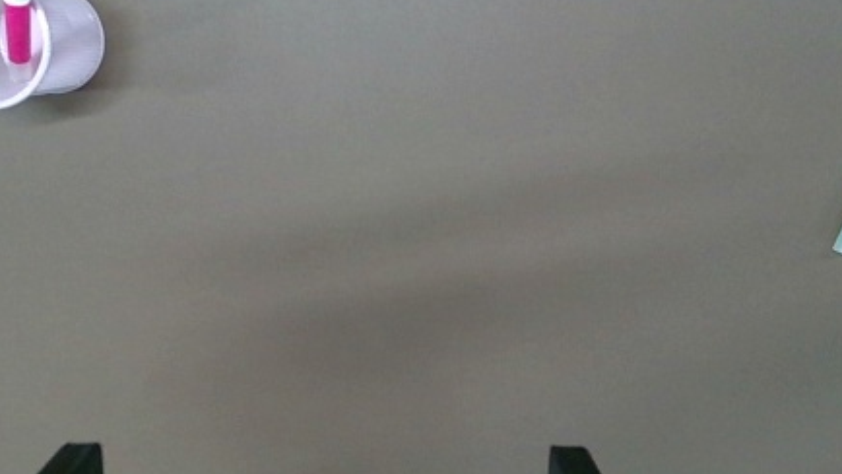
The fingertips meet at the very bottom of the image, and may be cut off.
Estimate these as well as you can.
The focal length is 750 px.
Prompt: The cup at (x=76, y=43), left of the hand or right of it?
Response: left

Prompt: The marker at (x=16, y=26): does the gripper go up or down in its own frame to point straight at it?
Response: up

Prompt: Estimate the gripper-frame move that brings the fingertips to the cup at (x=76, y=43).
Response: left by 8 in, up by 5 in, forward by 14 in

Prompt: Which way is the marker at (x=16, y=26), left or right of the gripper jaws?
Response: left

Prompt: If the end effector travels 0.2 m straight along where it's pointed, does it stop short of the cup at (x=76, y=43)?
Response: yes

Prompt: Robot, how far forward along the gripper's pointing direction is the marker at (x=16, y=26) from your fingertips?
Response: 13 in

